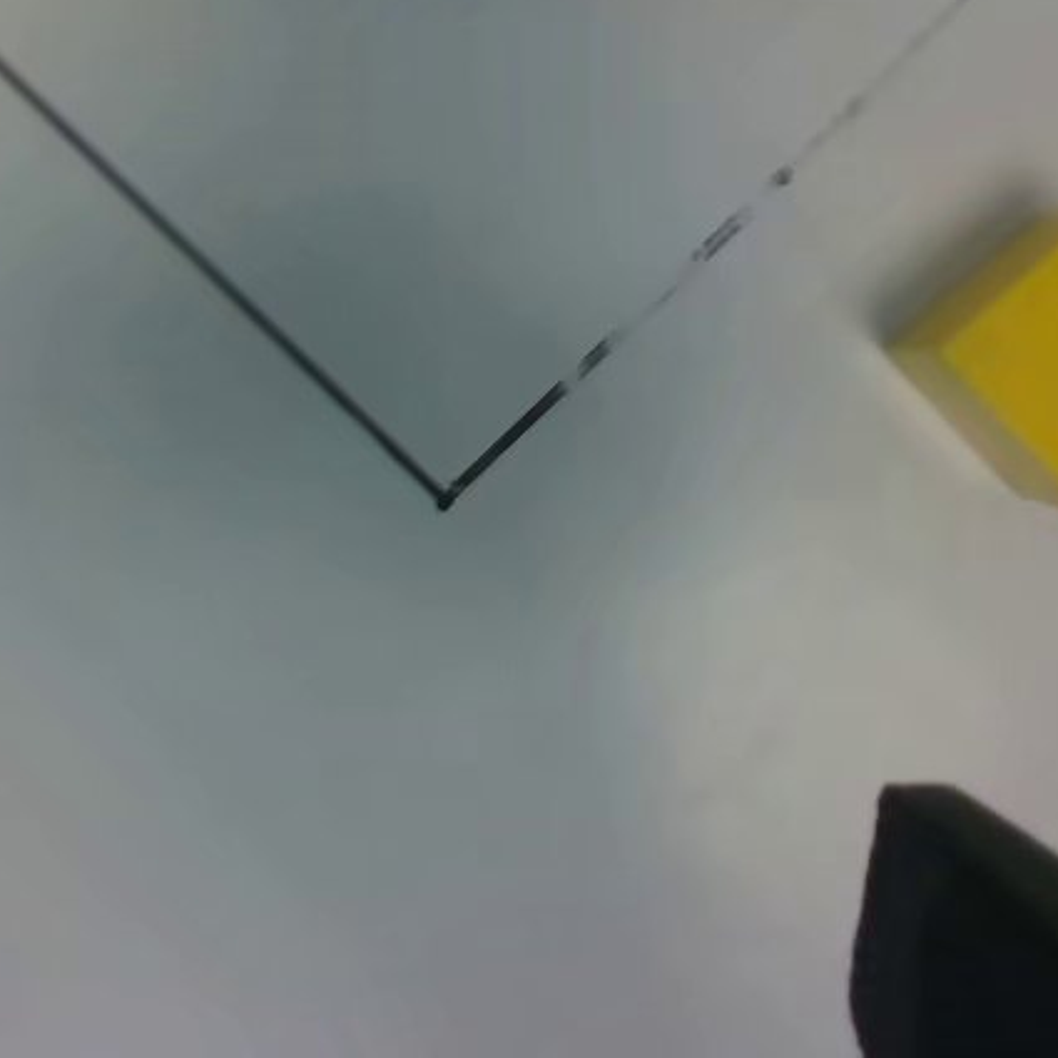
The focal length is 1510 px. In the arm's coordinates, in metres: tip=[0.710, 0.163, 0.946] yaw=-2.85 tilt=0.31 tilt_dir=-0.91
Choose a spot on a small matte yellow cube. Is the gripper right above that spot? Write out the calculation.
Small matte yellow cube: at (1011, 354)
Going straight down, the gripper lands at: (451, 500)
Offset right in the image ≈ 0.102 m
Offset up in the image ≈ 0.032 m
Image right, in the arm's axes = (cos(yaw), sin(yaw)) = (cos(-2.85), sin(-2.85)) = (-0.958, -0.287)
Image up, in the arm's axes = (-sin(yaw), cos(yaw)) = (0.287, -0.958)
Move = offset right × image right + offset up × image up = 0.102 × (-0.958, -0.287) + 0.032 × (0.287, -0.958) = (-0.089, -0.060) m
Target = tip + move = (0.710, 0.163) + (-0.089, -0.060) = (0.621, 0.103) m
Length of the move = √((-0.089)² + (-0.060)²) = 0.107 m
Lined up (within 0.02 m)? 0.107 ≥ 0.02, so no
